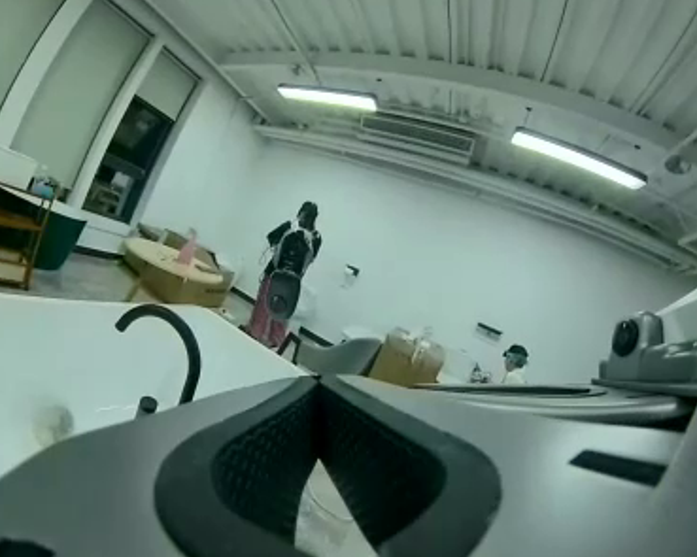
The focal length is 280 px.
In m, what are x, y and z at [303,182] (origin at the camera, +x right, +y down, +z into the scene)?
(-0.634, -1.380, 3.878)

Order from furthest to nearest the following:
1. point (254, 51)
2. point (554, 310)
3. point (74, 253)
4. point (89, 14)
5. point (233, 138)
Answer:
point (233, 138)
point (554, 310)
point (254, 51)
point (74, 253)
point (89, 14)

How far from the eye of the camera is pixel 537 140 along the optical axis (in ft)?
6.061

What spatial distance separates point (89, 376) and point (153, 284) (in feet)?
6.696

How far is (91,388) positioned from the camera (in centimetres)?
79.1

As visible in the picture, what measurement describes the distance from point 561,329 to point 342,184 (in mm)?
3225

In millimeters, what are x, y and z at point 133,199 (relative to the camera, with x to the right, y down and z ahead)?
(-2564, -908, 2743)

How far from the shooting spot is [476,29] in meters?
1.435

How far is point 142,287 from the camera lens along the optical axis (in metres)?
2.470

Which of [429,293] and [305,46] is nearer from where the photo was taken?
[305,46]

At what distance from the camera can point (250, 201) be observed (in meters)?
4.059

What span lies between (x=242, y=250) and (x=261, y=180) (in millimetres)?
1127

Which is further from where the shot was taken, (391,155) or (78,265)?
(391,155)

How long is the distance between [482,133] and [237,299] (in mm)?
3483

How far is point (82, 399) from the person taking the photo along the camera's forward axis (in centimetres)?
75.2

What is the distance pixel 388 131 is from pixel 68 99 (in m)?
3.311

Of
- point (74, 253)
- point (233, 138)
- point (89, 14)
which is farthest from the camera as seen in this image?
point (233, 138)

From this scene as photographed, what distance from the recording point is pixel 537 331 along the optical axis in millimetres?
3005

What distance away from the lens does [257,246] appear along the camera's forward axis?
3.950 meters

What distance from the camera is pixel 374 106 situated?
2.357 metres

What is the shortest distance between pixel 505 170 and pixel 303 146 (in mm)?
2800

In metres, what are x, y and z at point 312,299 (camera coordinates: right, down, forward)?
(-0.433, 0.258, 3.466)
